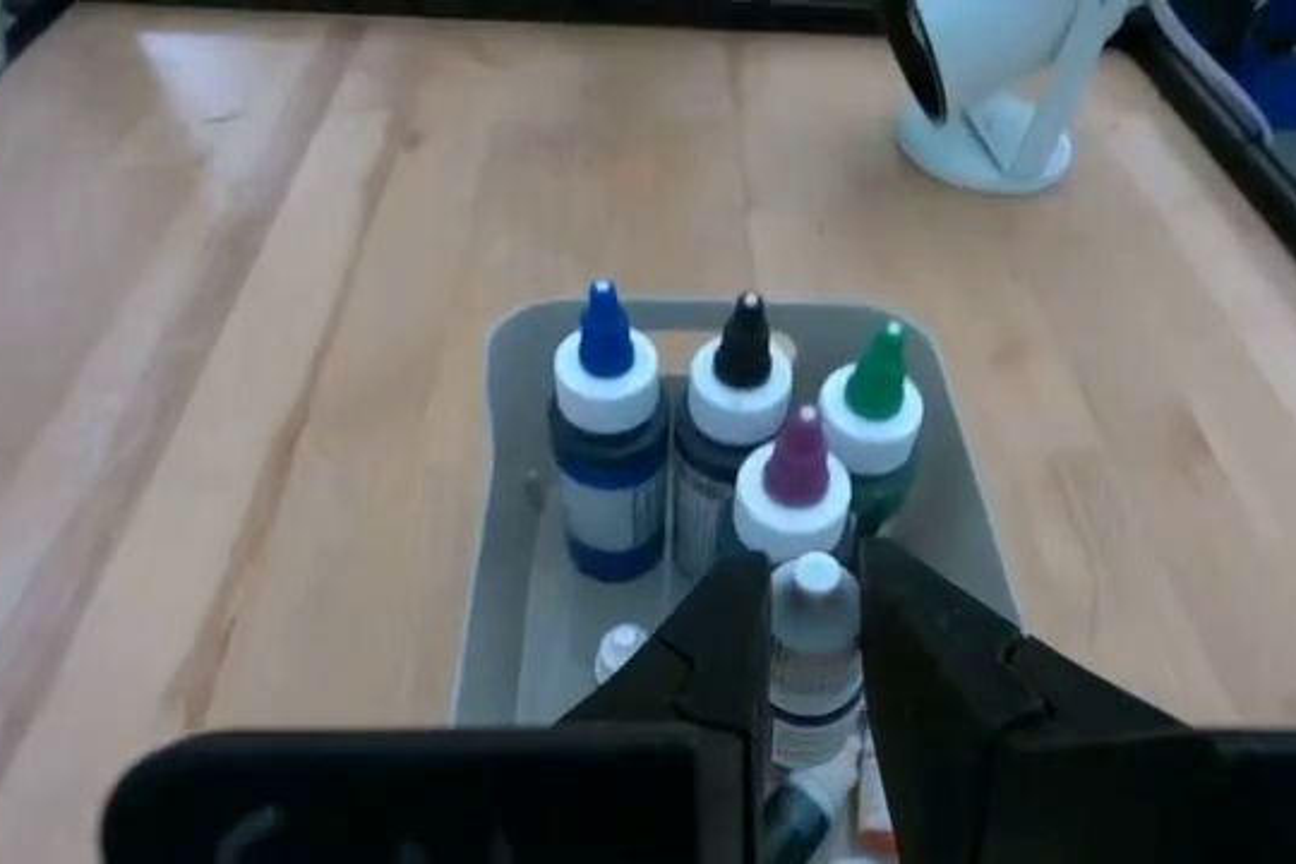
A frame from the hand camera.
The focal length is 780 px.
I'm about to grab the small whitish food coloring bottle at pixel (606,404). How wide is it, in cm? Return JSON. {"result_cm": 3.2}
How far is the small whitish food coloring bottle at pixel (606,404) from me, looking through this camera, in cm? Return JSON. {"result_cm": 19.8}
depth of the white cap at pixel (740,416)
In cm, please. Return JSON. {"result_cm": 19.8}
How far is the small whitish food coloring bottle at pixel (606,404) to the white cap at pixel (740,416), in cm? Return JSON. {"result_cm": 3.4}
